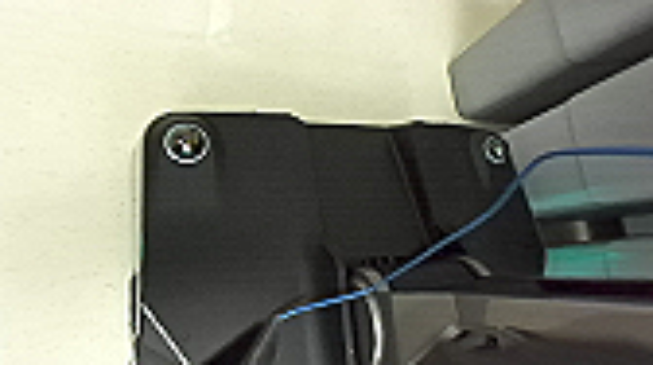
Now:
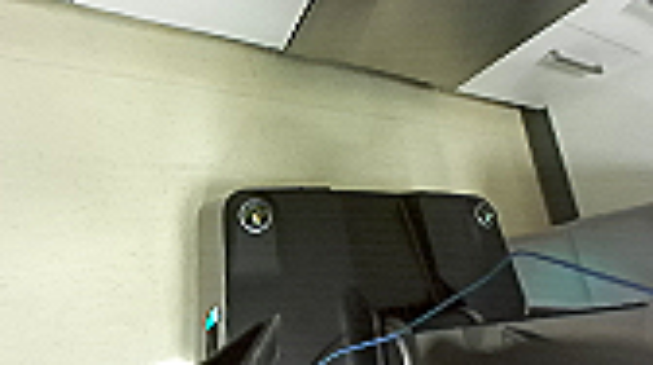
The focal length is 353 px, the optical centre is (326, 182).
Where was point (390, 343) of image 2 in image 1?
[358, 300]
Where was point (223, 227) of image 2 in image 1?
[142, 154]
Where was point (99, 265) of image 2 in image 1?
[34, 218]
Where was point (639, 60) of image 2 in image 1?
out of view
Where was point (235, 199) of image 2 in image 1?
[161, 123]
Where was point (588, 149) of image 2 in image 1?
hidden
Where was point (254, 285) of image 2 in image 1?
[185, 227]
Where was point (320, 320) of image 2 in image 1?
[272, 270]
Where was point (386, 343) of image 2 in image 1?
[354, 300]
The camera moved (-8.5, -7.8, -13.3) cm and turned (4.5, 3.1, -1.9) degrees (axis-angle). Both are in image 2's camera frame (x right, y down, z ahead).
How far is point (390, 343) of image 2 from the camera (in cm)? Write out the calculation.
In image 1: (358, 300)
Lens distortion: small
With the camera's turn undone = (358, 300) rotated by (-4.5, -3.1, 1.9) degrees = (335, 332)
Disparity in x = 335 - 390 = -55 px
Pixels from centre = 335 - 326 = 9 px
Depth = (focal length * move right - pixels from centre * move ahead) / disparity = (353 * (-8.5) - 9 * (-13.3)) / (-55) = (-3000.5 - (-119.7)) / (-55) = -2880.8 / (-55) = 52.4 cm
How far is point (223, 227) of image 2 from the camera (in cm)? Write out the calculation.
In image 1: (142, 154)
Lens distortion: small
With the camera's turn undone = (142, 154) rotated by (-4.5, -3.1, 1.9) degrees = (118, 175)
Disparity in x = 118 - 223 = -105 px
Pixels from centre = 118 - 326 = -208 px
Depth = (focal length * move right - pixels from centre * move ahead) / disparity = (353 * (-8.5) - (-208) * (-13.3)) / (-105) = (-3000.5 - 2766.4) / (-105) = -5766.9 / (-105) = 54.9 cm
